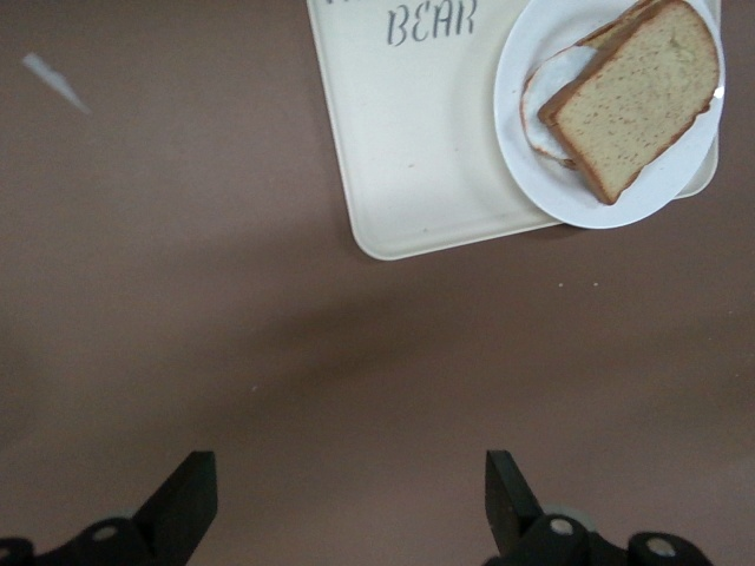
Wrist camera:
In the wrist camera view, aligning the jaws with the plate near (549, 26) takes a move of 15.7 cm right and 27.1 cm up.
The TCP must translate sideways to align with the top slice near (641, 93), by 23.0 cm right.
In the end effector frame, the vertical misalignment between the approach axis and the top slice near (641, 93) is 20.7 cm up.
The gripper is lined up with the egg slice near (559, 70) once it moves 16.8 cm right and 23.4 cm up.
